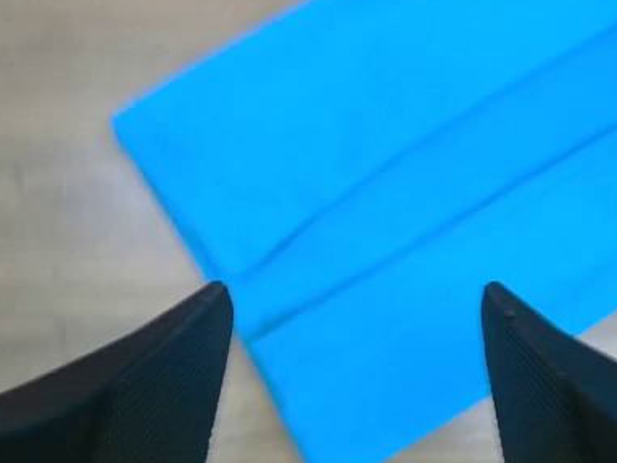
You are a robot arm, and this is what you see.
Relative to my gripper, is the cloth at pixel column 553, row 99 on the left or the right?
right

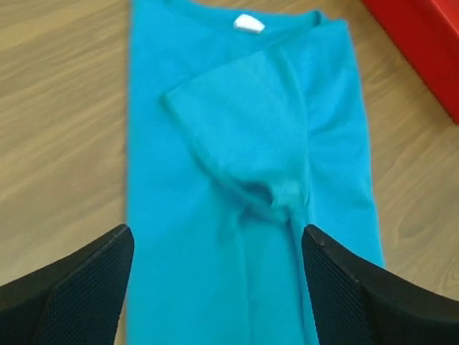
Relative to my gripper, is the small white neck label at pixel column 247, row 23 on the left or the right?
right

